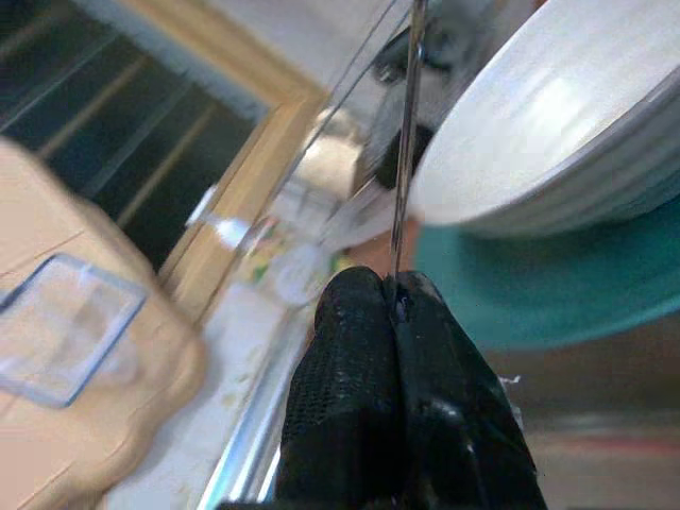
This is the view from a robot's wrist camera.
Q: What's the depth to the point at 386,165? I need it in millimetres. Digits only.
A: 406
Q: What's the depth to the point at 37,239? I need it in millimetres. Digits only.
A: 441
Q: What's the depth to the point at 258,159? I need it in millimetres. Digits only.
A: 625
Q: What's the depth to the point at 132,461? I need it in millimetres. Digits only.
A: 394
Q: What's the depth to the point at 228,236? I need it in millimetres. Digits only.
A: 418
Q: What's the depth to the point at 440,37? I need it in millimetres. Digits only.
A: 478
